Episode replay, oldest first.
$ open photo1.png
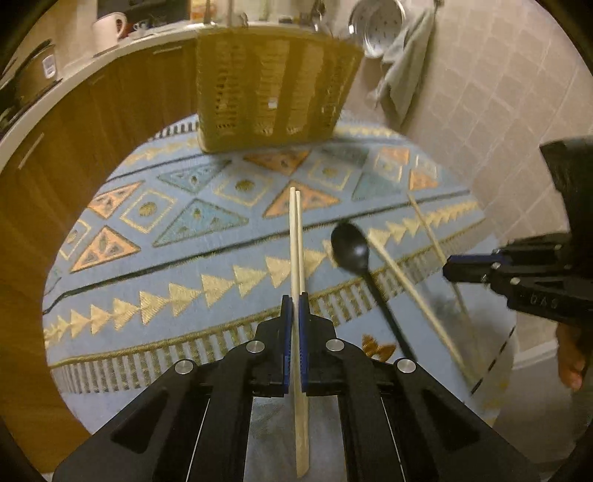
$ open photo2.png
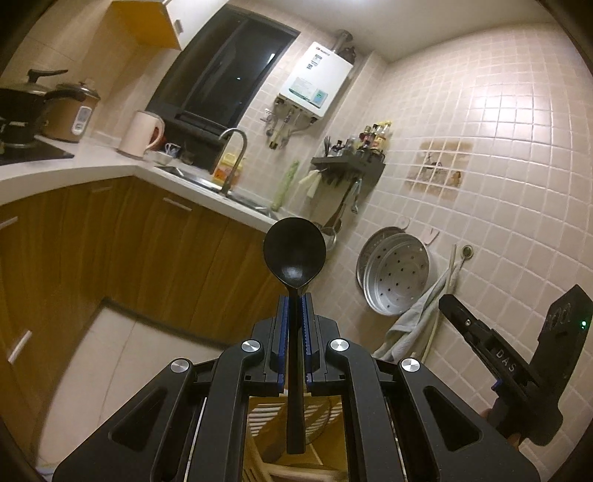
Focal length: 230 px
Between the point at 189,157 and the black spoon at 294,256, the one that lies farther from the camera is the point at 189,157.
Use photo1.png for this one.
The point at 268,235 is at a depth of 0.197 m.
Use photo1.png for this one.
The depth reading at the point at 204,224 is 0.190 m.
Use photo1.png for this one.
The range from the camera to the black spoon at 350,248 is 0.190 m.
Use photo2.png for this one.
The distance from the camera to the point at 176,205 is 0.887 m.
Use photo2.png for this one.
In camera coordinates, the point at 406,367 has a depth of 0.067 m.
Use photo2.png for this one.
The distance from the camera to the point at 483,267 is 0.439 m.
